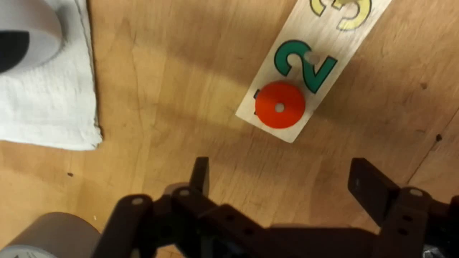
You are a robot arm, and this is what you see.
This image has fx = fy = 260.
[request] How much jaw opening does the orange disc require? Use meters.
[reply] 0.037 metres
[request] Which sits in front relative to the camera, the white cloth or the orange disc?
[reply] the orange disc
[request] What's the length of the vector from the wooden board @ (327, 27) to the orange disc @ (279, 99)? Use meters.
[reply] 0.061 metres
